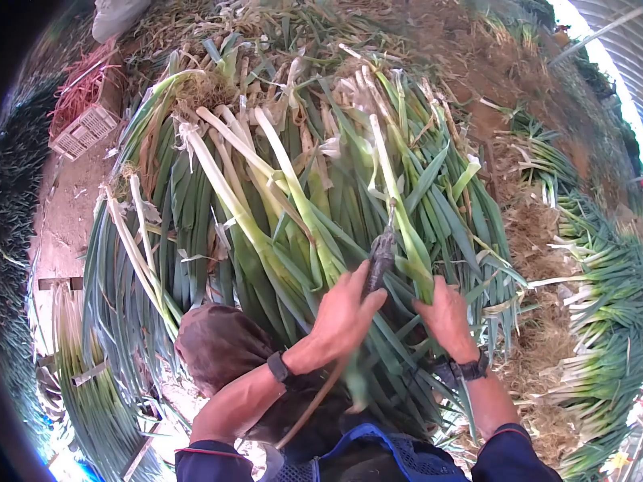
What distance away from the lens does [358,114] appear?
61.8 centimetres

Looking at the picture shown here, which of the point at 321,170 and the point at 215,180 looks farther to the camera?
the point at 321,170

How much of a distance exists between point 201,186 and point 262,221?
0.163m

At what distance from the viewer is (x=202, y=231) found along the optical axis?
1.607ft

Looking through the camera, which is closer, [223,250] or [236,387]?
[236,387]

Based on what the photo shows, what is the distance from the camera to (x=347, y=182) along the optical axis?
57.2 cm

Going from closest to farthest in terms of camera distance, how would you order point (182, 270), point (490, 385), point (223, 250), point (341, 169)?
point (490, 385) → point (182, 270) → point (223, 250) → point (341, 169)

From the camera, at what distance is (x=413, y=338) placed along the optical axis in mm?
498

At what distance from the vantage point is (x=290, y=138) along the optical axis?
0.601m

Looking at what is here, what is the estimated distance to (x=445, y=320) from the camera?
0.347m

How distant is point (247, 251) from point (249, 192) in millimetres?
149

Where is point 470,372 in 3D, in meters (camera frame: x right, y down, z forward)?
(0.234, 0.216, 0.304)

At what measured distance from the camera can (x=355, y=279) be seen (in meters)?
0.358

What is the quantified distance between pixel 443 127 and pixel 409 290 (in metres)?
0.493

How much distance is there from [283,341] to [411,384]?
28.1cm

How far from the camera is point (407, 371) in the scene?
418mm

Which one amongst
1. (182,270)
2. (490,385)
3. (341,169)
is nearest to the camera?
(490,385)

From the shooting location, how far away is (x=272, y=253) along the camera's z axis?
0.479 metres

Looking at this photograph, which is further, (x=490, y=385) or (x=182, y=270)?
(x=182, y=270)

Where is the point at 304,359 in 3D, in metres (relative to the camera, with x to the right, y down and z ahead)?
(-0.026, 0.155, 0.300)

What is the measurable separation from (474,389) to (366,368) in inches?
8.34

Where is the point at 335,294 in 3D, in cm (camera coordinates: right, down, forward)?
(1.9, 7.5, 34.6)

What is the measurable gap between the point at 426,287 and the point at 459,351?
0.133 metres
